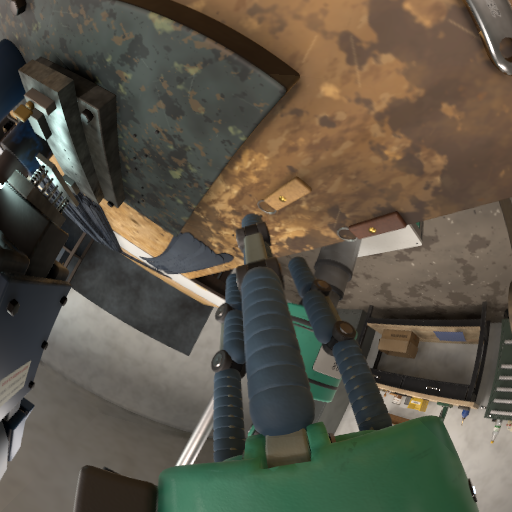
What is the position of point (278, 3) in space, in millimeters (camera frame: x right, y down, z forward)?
(14, -160, 83)

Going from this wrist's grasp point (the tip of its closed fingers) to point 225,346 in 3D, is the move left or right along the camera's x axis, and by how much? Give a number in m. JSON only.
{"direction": "left", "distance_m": 0.024}

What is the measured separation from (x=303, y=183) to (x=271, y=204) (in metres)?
0.064

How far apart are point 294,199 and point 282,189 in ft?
0.060

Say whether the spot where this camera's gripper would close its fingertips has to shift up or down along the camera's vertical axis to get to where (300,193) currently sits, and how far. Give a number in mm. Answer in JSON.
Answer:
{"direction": "up", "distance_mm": 75}

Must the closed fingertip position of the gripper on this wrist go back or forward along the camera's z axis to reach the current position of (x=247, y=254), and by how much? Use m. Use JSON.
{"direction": "back", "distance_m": 0.068}

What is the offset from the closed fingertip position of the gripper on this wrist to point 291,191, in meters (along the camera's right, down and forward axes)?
(0.033, -0.079, 0.071)

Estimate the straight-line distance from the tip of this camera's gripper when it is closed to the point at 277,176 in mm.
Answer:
119

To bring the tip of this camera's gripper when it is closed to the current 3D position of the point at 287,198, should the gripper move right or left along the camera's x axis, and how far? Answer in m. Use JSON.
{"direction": "right", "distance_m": 0.031}

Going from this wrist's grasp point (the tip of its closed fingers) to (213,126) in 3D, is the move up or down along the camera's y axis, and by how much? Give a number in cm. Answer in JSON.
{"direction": "up", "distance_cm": 11.5}

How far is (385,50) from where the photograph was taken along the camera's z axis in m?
0.086

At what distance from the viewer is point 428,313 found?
77.59 inches

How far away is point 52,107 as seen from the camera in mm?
127

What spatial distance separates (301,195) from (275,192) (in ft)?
0.109

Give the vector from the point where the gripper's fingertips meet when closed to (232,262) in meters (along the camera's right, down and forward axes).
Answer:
(-0.067, 0.009, 0.423)

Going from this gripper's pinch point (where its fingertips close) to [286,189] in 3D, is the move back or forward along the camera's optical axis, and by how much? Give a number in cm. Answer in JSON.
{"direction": "forward", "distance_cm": 7.2}

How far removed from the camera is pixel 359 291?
90.56 inches

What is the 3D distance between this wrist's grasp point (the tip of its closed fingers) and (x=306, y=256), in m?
2.037

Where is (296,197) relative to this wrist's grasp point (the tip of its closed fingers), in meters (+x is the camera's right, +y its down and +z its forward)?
(0.040, -0.073, 0.077)

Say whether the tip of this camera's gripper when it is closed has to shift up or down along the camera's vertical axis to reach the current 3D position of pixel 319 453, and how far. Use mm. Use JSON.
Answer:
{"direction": "down", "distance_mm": 28}
